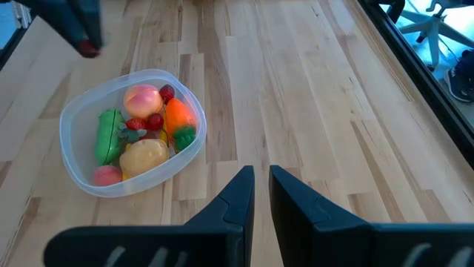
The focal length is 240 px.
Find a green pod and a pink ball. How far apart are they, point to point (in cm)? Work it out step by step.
Green pod: at (109, 142), depth ≈ 31.0 cm
Pink ball: at (107, 173), depth ≈ 28.7 cm
Difference in the image plane ≈ 3.9 cm
Depth difference = 31.0 - 28.7 = 2.3 cm
Total distance = √(difference in the image plane² + depth difference²) = √(3.9² + 2.3²) = 4.5 cm
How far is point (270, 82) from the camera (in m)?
0.41
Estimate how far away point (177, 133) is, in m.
0.32
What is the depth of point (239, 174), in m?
0.09
